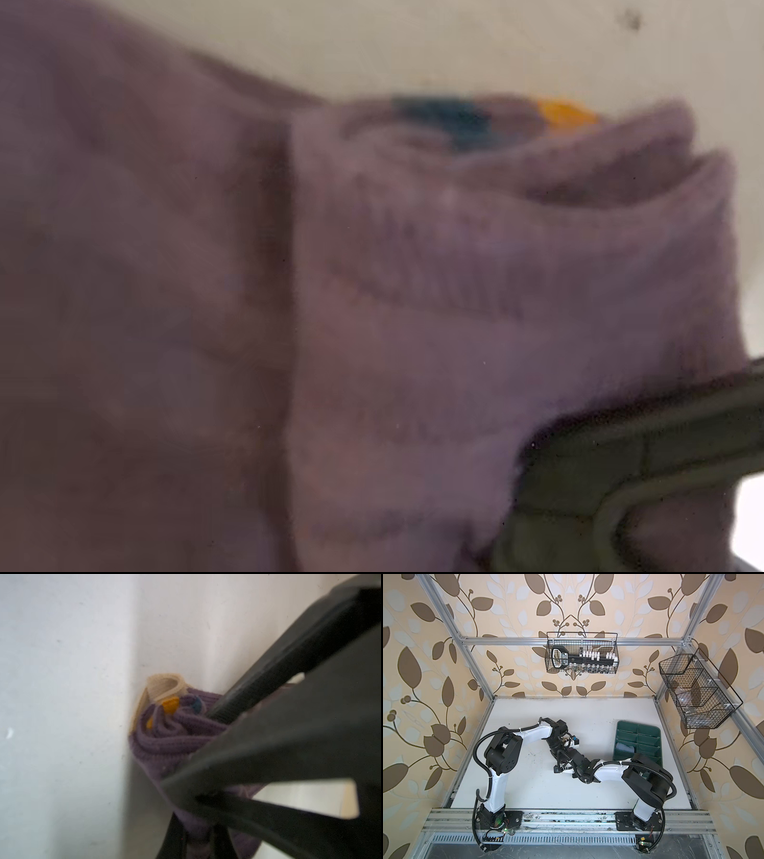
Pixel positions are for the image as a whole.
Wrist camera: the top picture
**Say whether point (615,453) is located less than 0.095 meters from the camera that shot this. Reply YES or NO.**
YES

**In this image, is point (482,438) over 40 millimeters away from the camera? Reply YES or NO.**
YES

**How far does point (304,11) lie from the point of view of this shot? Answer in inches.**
I'd estimate 3.0 inches.

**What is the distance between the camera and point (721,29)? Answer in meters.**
Roughly 0.095 meters from the viewpoint.

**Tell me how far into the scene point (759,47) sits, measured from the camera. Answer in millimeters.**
Estimated at 98 millimeters.

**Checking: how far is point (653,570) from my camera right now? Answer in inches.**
Somewhere near 2.8 inches.

